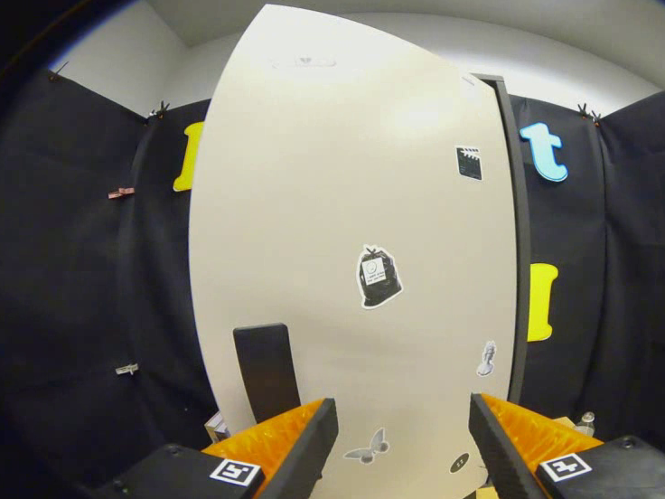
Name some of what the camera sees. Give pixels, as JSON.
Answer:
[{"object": "white shoe cabinet", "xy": [350, 282]}]

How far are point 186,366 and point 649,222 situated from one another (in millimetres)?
1714

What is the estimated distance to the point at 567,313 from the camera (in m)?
0.83

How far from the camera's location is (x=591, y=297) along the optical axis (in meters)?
0.81

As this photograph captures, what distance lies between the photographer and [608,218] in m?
0.81

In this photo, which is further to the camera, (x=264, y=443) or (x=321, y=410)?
(x=321, y=410)

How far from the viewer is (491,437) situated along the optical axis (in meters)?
0.08

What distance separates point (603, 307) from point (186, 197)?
1623 mm

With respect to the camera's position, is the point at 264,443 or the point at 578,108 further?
the point at 578,108

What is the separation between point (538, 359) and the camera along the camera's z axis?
2.771ft

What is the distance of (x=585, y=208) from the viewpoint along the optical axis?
833 millimetres

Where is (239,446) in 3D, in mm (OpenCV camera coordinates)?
(-42, 84, 87)

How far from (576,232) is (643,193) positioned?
0.36 metres

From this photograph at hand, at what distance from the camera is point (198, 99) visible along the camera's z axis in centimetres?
97.4

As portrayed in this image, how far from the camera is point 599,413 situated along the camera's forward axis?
2.216 ft

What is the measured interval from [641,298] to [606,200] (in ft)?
1.63

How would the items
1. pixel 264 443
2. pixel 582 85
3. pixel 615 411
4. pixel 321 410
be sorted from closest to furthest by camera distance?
pixel 264 443, pixel 321 410, pixel 615 411, pixel 582 85

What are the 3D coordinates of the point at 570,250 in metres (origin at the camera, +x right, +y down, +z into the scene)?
(0.870, -0.016, 0.842)
